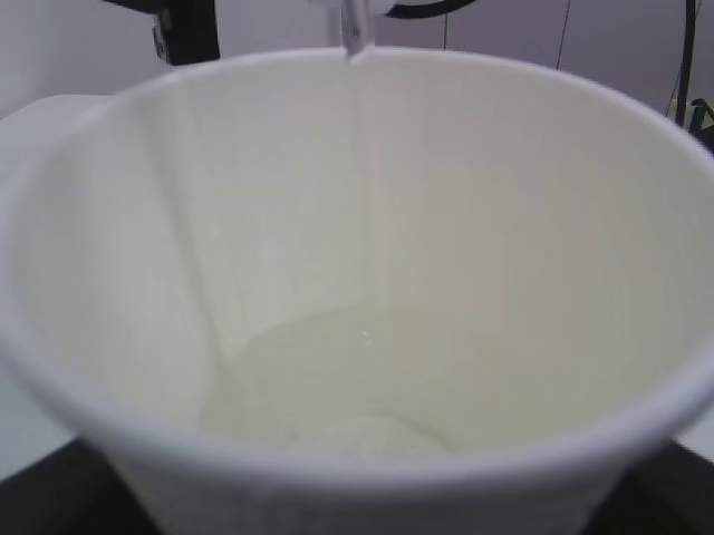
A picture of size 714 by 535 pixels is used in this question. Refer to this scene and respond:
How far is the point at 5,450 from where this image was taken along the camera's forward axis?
0.760 feet

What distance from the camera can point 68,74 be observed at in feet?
2.021

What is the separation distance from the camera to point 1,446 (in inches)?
9.17

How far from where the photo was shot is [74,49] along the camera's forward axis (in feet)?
1.993
